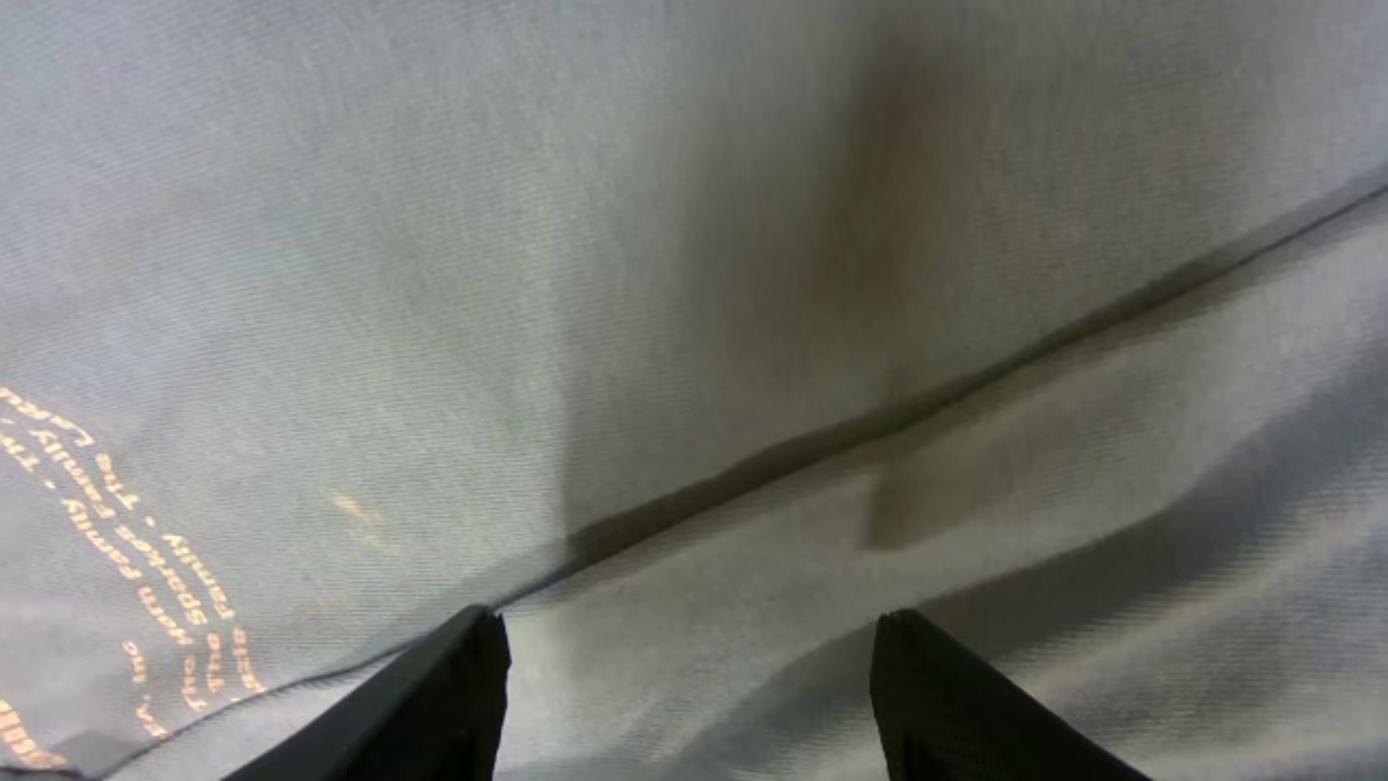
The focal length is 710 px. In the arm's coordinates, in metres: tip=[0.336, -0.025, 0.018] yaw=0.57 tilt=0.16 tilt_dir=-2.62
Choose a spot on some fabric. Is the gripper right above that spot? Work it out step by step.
Fabric: pixel (590, 313)
Spot straight below the gripper: (712, 530)
Error right in the picture ≈ -0.019 m
Error up in the picture ≈ 0.037 m
Picture right, in the arm's axes = (cos(yaw), sin(yaw)) = (cos(0.57), sin(0.57)) = (0.842, 0.540)
Picture up, in the arm's axes = (-sin(yaw), cos(yaw)) = (-0.540, 0.842)
Move = error right × picture right + error up × picture up = -0.019 × (0.842, 0.540) + 0.037 × (-0.540, 0.842) = (-0.036, 0.021) m
Goal = tip + move = (0.336, -0.025) + (-0.036, 0.021) = (0.300, -0.004) m
Length of the move = √((-0.036)² + 0.021²) = 0.042 m
Lined up (within 0.02 m)? 0.042 ≥ 0.02, so no
